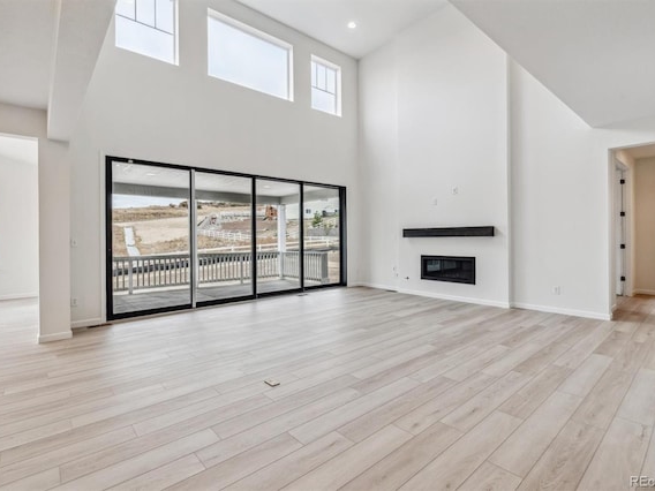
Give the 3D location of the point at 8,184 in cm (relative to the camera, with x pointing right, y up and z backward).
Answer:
(-634, 121, -691)

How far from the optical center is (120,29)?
15.9 ft

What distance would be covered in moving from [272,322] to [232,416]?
7.92 ft

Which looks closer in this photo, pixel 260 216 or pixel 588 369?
pixel 588 369

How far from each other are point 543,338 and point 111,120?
614 centimetres

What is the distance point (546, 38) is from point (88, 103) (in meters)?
5.23

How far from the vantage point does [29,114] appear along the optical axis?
375 centimetres

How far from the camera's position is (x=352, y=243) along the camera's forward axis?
7.73 m

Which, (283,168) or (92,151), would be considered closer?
(92,151)

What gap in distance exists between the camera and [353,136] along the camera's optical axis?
7.82m

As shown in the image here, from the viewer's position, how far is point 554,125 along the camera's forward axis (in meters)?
4.93

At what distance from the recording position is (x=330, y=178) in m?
7.35

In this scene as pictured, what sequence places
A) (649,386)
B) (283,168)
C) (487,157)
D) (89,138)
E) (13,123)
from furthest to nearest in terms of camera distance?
1. (283,168)
2. (487,157)
3. (89,138)
4. (13,123)
5. (649,386)

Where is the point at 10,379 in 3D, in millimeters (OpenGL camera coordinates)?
(-2615, -1113, -2868)

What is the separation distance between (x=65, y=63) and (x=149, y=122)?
2842 millimetres

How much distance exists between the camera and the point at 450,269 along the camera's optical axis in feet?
20.0

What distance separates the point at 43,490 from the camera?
5.18ft

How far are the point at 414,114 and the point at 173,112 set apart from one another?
14.1 ft

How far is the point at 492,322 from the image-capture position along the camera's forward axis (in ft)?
14.6

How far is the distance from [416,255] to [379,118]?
3.16 metres

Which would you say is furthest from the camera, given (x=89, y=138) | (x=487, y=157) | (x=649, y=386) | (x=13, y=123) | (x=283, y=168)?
(x=283, y=168)

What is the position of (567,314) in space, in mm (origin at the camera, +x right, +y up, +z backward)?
(3490, -995, -4815)
